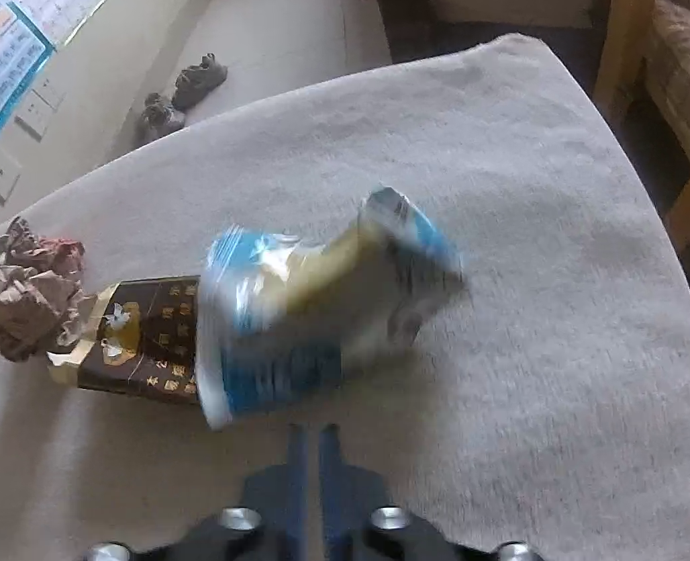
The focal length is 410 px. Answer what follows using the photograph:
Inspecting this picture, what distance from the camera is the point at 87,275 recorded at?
0.201 meters

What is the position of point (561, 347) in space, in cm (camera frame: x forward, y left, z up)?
(13.1, -7.7, -2.1)

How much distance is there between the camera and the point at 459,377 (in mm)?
135

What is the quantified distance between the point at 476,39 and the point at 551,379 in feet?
1.476

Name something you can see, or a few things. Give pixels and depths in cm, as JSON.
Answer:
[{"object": "brown box", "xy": [141, 342], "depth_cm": 14.3}]

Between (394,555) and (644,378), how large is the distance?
0.374 ft

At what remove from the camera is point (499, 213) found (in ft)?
0.524

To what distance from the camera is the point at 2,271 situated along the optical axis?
0.138m

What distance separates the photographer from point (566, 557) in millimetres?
98

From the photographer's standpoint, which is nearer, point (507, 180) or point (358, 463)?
point (358, 463)

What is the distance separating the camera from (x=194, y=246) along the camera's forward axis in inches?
7.41

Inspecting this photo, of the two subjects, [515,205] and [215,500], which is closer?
[215,500]

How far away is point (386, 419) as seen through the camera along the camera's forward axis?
134 millimetres

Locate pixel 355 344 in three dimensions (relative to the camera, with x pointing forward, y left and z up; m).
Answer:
(0.125, -0.003, -0.019)

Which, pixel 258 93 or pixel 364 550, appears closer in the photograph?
pixel 364 550

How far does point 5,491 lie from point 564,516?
277 millimetres

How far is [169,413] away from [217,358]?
2.08 inches

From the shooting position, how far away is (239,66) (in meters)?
1.070
